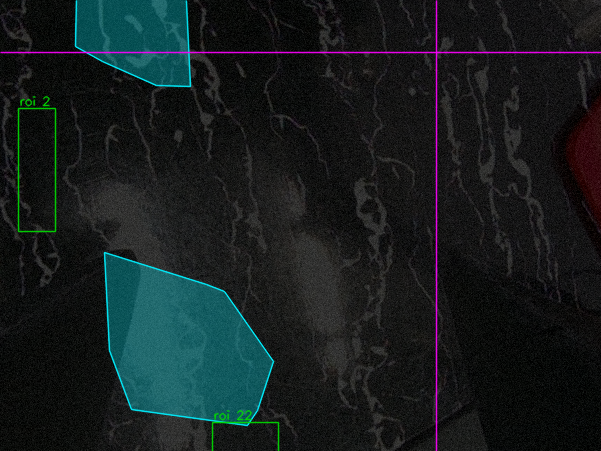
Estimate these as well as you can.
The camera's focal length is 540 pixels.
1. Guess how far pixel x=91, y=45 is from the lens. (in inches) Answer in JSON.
{"estimate_in": 11.4}
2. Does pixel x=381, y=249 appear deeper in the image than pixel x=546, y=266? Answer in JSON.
{"estimate": false}
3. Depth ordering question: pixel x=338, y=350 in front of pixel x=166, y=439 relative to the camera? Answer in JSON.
{"estimate": false}
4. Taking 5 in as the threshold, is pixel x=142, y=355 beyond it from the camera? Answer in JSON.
{"estimate": true}
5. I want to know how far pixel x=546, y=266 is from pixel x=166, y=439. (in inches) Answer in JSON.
{"estimate_in": 14.3}
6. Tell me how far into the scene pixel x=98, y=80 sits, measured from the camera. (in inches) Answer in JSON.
{"estimate_in": 11.5}
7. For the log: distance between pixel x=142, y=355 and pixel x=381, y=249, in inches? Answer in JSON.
{"estimate_in": 7.2}
